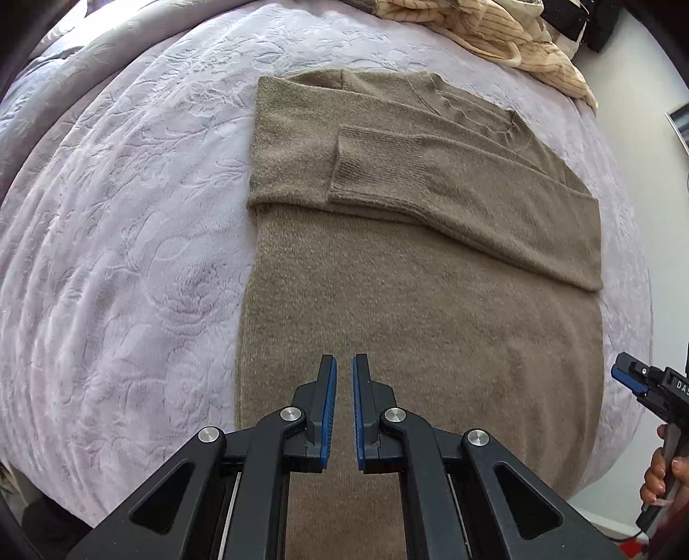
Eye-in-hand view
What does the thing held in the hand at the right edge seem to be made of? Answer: It looks like black plastic, with a blue part at its tip.
The lilac embossed blanket seen at [128, 241] is how far from the camera, in cm? No need to be exact. Digits only. Answer: 16
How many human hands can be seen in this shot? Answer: Just one hand is visible, at the right edge.
Tell me the distance from the camera to the spot at pixel [410, 240]. Report lengths in cm. No need to be exact. Digits only. Answer: 21
Which of these two is further from the camera: the spot at pixel [486, 145], the spot at pixel [390, 518]? Answer: spot at pixel [486, 145]
How far off is the olive-brown knit sweater seen at [409, 275] from whoever took this picture, in cm? No need to be exact. Digits only. Answer: 20
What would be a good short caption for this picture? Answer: Folding a garment on a bed
